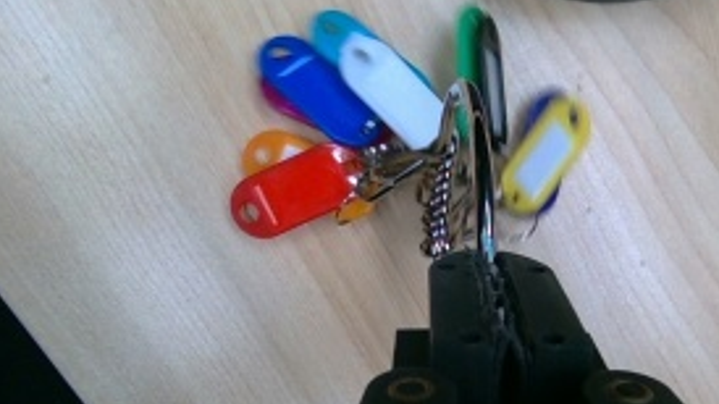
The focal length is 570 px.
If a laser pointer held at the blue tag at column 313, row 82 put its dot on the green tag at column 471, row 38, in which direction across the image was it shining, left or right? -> right
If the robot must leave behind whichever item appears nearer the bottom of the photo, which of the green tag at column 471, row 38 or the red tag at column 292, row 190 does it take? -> the green tag
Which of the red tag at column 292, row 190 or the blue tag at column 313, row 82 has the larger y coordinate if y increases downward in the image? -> the red tag
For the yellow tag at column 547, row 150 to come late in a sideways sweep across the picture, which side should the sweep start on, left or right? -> left
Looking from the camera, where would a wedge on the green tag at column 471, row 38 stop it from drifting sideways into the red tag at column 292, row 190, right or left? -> left
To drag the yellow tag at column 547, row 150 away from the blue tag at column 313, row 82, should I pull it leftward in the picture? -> no
